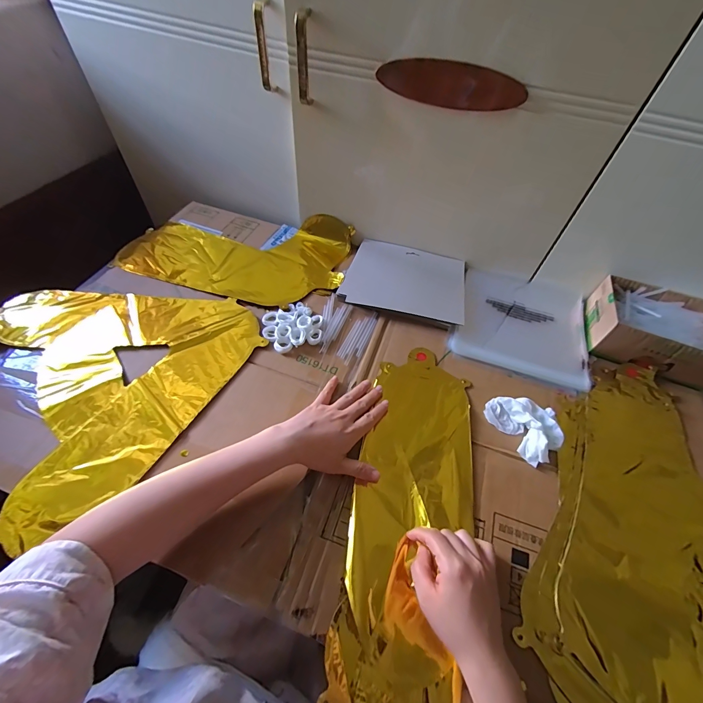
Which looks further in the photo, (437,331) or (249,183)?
(249,183)

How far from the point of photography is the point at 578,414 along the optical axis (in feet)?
1.578

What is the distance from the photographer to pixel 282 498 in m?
0.390

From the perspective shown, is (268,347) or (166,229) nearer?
(268,347)

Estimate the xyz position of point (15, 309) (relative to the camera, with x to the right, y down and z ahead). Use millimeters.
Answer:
(-517, -65, 521)

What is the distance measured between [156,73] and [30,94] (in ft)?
0.930

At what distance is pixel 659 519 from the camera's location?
1.345 feet

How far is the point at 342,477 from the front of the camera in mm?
407

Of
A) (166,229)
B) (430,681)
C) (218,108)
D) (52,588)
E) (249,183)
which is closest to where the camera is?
(52,588)

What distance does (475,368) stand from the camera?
0.513 m

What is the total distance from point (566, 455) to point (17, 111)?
1173 mm

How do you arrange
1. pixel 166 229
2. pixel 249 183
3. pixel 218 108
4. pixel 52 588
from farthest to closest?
pixel 249 183
pixel 218 108
pixel 166 229
pixel 52 588

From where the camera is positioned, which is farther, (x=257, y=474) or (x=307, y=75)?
(x=307, y=75)

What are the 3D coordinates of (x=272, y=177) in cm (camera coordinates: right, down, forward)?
(-28.9, -63.3, 122.9)

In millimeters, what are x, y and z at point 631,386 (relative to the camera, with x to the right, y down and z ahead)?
(418, 52, 506)

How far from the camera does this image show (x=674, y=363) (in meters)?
0.507

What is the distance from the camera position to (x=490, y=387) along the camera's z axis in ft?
1.617

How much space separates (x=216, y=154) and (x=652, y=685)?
4.614ft

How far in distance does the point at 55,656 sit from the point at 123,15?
3.686 ft

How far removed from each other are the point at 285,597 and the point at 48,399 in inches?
15.23

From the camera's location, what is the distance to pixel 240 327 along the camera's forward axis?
518 mm

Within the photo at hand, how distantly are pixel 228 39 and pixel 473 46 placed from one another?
29.04 inches

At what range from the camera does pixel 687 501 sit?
42.0 cm
